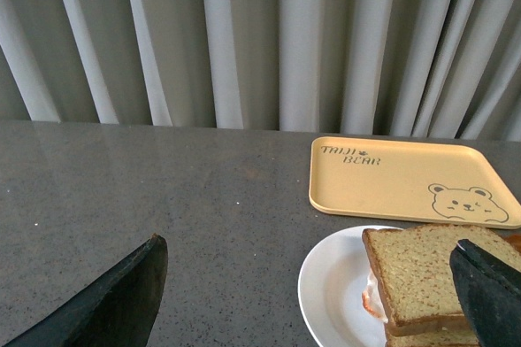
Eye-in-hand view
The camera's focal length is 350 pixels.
(1) After a vertical flip of this frame, where would the dome-edged brown bread slice at [409, 259] appear: left or right?
A. left
B. right
Solution: B
(2) Imagine wiping the image blank with a sideways stroke beginning at the left border. Does the dome-edged brown bread slice at [409, 259] vanish ahead of the centre point?
A. no
B. yes
Solution: A
